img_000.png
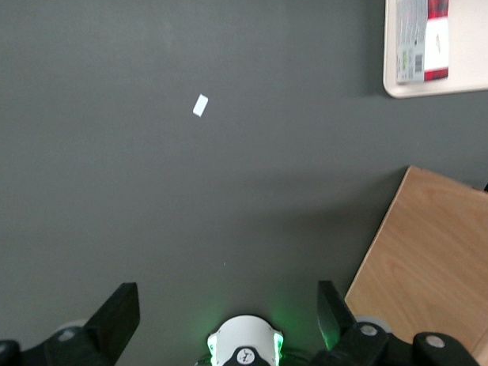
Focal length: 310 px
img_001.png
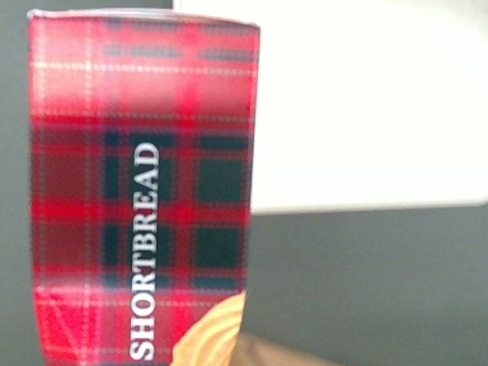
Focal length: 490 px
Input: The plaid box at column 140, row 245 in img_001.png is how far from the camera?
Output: ~0.090 m
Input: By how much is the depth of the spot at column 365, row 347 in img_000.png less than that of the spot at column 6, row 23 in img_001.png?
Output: 0.327 m
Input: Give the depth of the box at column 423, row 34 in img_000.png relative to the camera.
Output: ~0.520 m
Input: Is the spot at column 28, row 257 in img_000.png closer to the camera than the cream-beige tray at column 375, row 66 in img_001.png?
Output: No
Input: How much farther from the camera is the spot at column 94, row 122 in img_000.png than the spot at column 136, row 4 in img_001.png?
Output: 0.157 m
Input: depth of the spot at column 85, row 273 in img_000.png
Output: ~0.709 m
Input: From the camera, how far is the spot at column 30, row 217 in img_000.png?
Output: ~0.665 m
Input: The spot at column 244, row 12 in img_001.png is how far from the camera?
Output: ~0.477 m
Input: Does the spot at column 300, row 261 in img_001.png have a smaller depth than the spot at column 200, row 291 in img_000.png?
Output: Yes
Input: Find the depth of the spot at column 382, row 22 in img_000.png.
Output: ~0.560 m
